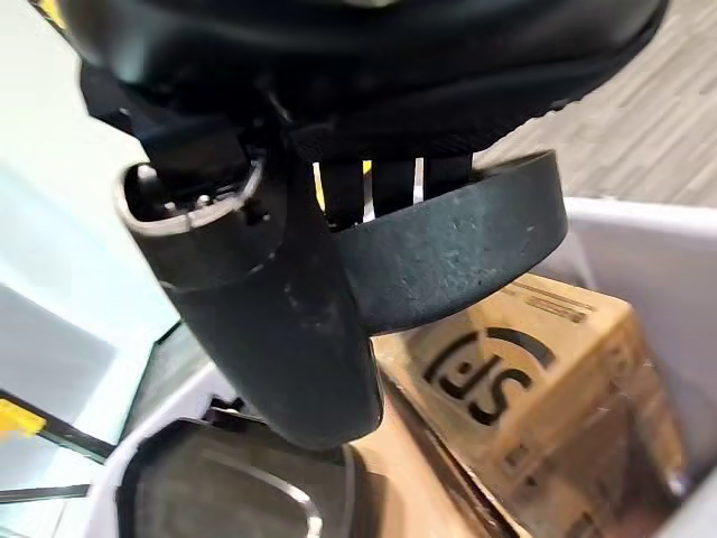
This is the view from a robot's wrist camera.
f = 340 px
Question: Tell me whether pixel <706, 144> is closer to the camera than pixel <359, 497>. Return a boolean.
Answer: False

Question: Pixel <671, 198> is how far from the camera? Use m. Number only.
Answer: 0.798

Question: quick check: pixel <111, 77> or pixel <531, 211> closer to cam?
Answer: pixel <111, 77>

